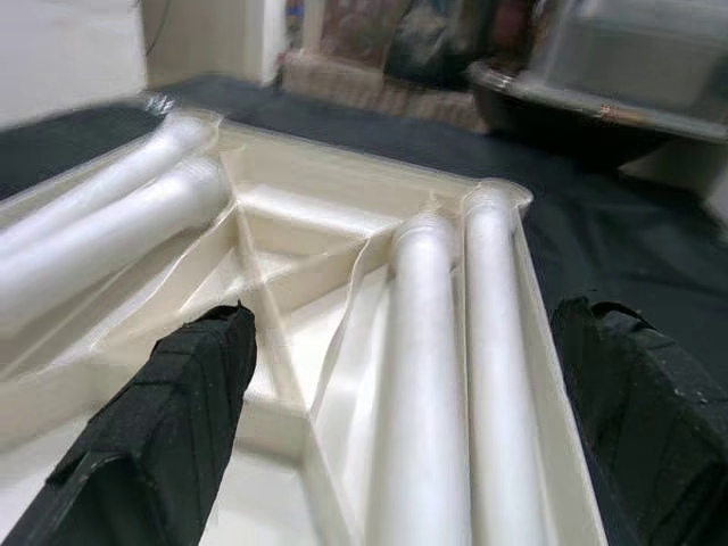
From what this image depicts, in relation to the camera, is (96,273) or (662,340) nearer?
(662,340)

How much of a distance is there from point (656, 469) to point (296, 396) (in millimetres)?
131

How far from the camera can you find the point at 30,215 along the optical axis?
0.706 feet

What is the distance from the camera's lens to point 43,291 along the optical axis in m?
0.21

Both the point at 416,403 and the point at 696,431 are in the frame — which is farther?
the point at 416,403

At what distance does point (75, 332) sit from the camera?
20.3 centimetres

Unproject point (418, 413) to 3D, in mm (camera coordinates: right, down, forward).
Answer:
(21, 58, 184)

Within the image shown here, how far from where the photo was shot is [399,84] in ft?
2.09

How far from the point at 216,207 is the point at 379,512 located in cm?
21.3

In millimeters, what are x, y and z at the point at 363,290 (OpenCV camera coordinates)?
(-1, 12, 248)

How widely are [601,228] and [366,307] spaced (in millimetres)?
220

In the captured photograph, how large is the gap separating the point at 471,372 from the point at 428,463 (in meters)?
0.05

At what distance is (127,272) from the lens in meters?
0.24

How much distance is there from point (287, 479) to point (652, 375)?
140 millimetres

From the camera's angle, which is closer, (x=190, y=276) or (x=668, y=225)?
(x=190, y=276)

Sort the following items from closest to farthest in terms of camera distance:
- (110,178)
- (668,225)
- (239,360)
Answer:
(239,360) < (110,178) < (668,225)

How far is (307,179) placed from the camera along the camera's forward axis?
1.086 feet

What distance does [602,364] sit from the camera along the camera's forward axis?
84mm

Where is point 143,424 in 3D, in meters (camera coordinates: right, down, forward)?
(-0.030, 0.021, 0.062)

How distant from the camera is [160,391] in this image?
67mm

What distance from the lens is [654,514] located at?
70 millimetres

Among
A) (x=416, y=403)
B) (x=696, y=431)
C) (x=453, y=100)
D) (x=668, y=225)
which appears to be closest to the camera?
(x=696, y=431)
